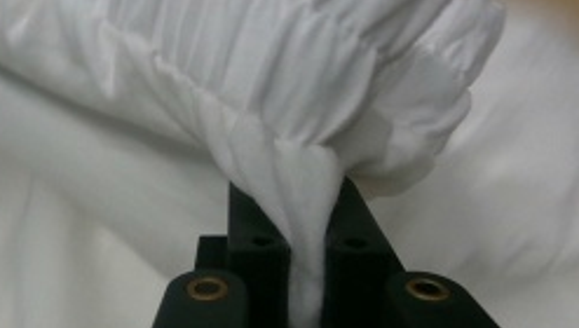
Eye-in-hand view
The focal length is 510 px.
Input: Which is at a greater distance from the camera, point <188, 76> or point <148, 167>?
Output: point <148, 167>
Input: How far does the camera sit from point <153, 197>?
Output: 13.4 cm
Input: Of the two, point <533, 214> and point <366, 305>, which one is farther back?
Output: point <533, 214>
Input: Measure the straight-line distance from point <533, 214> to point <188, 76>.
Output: 21.0 cm
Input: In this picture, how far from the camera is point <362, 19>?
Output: 9.2 cm
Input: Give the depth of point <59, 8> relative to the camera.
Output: 11.0 cm
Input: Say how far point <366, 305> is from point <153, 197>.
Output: 7.5 cm
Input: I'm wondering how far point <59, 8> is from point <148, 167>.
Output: 4.4 cm
